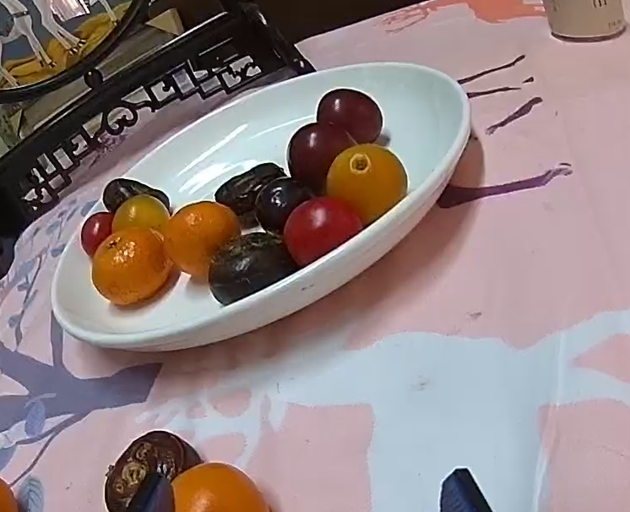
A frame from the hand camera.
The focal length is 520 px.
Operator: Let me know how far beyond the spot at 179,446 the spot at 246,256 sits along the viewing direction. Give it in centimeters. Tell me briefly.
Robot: Depth difference is 5 cm.
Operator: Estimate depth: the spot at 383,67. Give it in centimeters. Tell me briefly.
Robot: It's about 33 cm away.
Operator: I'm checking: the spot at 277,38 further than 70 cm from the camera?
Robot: Nope
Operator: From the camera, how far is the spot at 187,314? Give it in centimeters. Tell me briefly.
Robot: It's about 25 cm away.
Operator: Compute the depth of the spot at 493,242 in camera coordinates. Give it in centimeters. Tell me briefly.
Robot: Looks like 21 cm.
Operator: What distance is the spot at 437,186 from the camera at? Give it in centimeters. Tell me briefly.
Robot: Roughly 21 cm from the viewpoint.
